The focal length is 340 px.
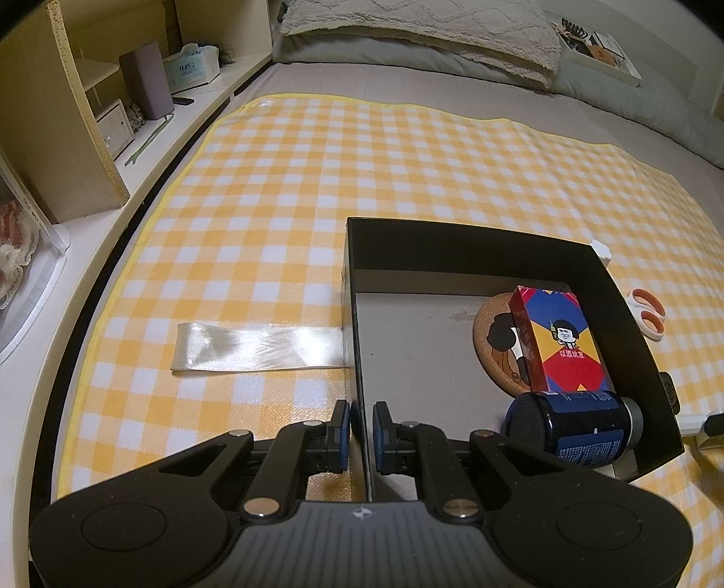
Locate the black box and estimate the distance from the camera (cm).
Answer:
(497, 244), 22.4 cm

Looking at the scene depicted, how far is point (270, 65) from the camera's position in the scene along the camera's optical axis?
24.90 inches

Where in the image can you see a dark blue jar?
[575, 429]

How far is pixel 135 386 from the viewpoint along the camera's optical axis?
7.62 inches

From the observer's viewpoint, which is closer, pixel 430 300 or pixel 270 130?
pixel 430 300

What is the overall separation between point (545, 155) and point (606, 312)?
0.37m

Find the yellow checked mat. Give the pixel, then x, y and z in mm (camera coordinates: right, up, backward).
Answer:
(271, 180), at (-97, 160, -332)

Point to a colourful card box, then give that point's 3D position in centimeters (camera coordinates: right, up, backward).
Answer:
(561, 343), at (14.4, -1.1, -21.1)

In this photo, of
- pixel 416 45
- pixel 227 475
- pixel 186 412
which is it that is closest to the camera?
pixel 227 475

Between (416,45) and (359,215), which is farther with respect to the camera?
(416,45)

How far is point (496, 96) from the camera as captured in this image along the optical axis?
0.59 metres

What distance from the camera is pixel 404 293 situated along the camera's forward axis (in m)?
0.26

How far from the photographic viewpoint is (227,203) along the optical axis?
0.30m

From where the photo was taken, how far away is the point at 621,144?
1.733 feet

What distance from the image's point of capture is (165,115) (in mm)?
410

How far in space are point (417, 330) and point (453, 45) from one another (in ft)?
2.68

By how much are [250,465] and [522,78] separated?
3.302ft

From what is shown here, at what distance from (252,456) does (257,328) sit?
15.5 cm

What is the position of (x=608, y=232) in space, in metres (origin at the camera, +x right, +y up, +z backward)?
(0.330, 0.129, -0.348)

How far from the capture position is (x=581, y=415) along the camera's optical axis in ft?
0.50

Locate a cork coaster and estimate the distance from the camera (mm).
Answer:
[492,334], 233 mm

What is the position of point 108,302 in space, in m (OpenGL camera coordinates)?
(-0.214, 0.022, -0.227)
